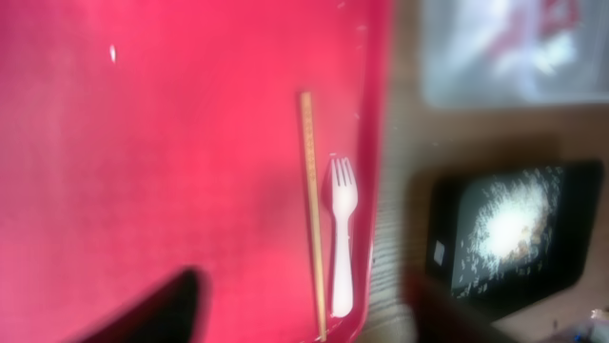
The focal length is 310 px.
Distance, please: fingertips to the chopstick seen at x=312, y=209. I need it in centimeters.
17.0
